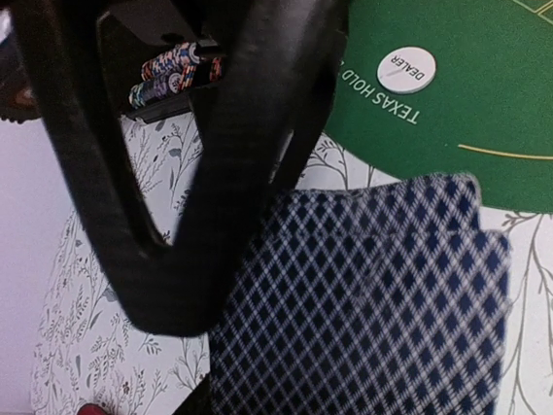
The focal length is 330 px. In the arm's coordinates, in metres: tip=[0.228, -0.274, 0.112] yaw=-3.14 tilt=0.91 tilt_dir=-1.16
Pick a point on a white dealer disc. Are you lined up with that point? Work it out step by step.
White dealer disc: at (406, 71)
Spot straight below the gripper: (309, 386)
Offset right in the image ≈ 0.034 m
Offset up in the image ≈ 0.207 m
Image right, in the arm's axes = (cos(yaw), sin(yaw)) = (cos(-3.14), sin(-3.14)) = (-1.000, -0.002)
Image up, in the arm's axes = (-sin(yaw), cos(yaw)) = (0.002, -1.000)
Move = offset right · image right + offset up · image up = 0.034 · (-1.000, -0.002) + 0.207 · (0.002, -1.000) = (-0.034, -0.207) m
Target = tip + move = (0.228, -0.274) + (-0.034, -0.207) = (0.194, -0.481) m
Distance to move = √((-0.034)² + (-0.207)²) = 0.210 m
Lined up (within 0.02 m)? 0.210 ≥ 0.02, so no
